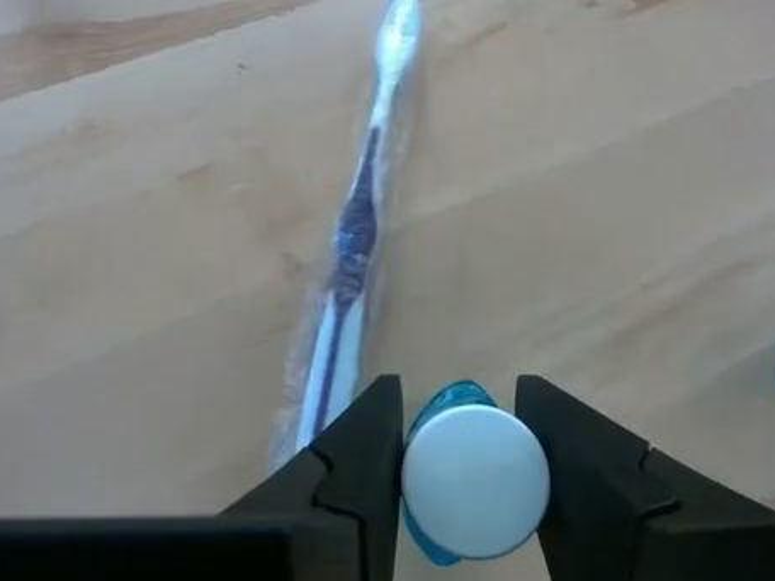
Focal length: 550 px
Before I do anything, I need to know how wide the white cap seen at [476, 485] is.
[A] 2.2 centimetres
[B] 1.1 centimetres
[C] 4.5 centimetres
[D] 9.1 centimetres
A
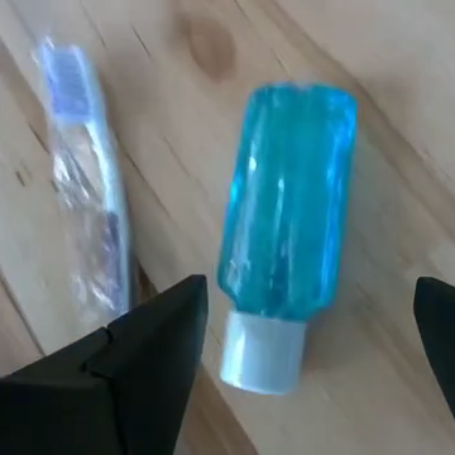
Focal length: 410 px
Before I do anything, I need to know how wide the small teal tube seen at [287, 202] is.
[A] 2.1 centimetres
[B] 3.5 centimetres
B
